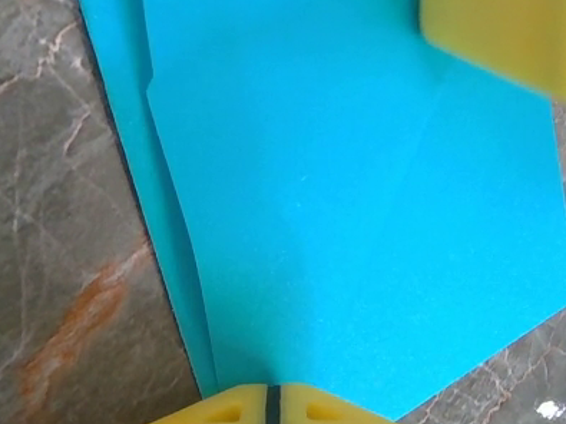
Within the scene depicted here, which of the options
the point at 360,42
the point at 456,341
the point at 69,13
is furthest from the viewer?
the point at 456,341

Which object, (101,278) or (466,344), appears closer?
(101,278)

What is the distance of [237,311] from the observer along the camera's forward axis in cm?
9.0

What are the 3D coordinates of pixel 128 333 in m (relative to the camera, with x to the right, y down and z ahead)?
(-0.023, 0.018, 0.082)

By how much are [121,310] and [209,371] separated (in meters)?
0.02

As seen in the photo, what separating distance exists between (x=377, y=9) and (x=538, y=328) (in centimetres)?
8.2

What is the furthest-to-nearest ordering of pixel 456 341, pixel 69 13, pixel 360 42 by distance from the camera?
pixel 456 341, pixel 360 42, pixel 69 13

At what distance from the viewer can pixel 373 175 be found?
100 millimetres

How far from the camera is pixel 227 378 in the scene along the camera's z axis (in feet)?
0.30

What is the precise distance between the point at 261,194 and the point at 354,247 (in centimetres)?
2.1

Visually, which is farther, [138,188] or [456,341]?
[456,341]

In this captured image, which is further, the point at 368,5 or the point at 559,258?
the point at 559,258

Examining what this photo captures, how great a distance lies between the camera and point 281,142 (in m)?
0.09

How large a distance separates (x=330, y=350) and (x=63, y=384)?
0.04 m

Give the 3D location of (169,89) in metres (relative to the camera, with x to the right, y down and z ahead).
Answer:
(-0.016, -0.018, 0.081)

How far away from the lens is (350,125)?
0.316ft

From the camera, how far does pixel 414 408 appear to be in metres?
0.11

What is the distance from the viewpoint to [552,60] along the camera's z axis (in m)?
0.07

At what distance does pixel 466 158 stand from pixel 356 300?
0.04m

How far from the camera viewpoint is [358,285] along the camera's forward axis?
3.98 inches

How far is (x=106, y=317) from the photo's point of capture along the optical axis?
3.17 inches

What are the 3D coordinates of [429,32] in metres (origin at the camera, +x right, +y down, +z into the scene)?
(0.025, -0.031, 0.098)

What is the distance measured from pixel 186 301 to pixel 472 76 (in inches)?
2.73
